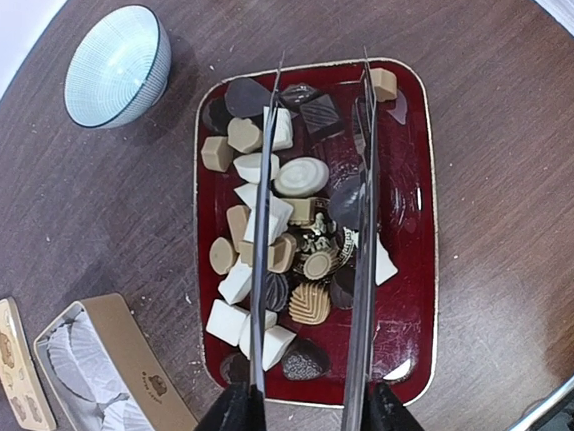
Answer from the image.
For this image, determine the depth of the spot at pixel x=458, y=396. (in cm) 20.2 cm
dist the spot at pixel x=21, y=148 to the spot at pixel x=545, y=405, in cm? 62.9 cm
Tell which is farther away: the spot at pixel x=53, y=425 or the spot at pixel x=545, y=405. the spot at pixel x=53, y=425
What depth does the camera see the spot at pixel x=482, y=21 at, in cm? 20.6 cm
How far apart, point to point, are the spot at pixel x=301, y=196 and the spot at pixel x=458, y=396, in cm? 18.7 cm
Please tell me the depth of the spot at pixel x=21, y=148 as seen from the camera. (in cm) 35.4 cm
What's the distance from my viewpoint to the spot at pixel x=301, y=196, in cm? 22.8 cm
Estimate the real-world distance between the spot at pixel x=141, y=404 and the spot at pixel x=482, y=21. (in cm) 40.5 cm
